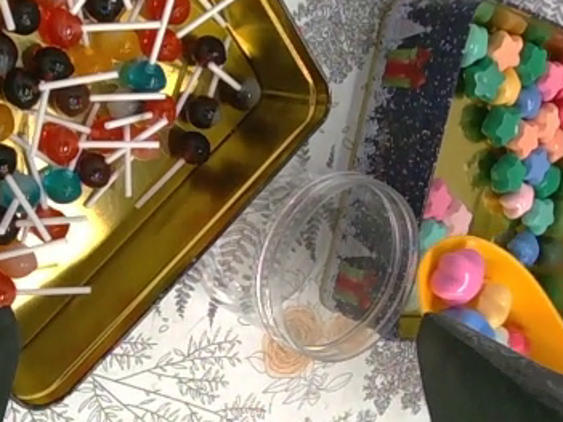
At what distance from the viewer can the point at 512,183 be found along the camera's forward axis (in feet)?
1.383

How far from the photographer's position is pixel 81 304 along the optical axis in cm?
27.4

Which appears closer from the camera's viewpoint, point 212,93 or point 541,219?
point 212,93

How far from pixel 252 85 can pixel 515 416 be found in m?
0.230

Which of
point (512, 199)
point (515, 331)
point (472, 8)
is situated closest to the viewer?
point (515, 331)

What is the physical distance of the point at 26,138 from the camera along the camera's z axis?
25.6 cm

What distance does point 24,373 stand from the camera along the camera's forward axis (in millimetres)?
254

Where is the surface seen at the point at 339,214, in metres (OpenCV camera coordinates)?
(0.029, 0.002, 0.367)

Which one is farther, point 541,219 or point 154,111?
point 541,219

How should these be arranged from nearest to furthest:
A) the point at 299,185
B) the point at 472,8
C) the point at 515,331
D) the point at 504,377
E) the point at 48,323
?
1. the point at 504,377
2. the point at 48,323
3. the point at 515,331
4. the point at 472,8
5. the point at 299,185

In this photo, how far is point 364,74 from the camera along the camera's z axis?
363 mm

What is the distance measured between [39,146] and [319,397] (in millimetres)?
218

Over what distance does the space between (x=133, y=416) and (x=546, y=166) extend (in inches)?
11.34

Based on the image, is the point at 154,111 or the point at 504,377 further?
the point at 154,111

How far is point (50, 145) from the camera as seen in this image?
0.257 m

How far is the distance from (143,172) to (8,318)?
0.508 feet

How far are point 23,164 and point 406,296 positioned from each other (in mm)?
181

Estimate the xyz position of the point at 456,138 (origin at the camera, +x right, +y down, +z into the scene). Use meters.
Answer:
(0.100, -0.041, 0.412)

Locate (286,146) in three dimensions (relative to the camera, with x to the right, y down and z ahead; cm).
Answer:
(0.1, -2.6, 28.3)

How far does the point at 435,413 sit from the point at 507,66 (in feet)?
1.004

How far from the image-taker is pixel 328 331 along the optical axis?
386mm

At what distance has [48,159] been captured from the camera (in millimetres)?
261

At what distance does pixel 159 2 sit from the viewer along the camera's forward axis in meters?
0.271
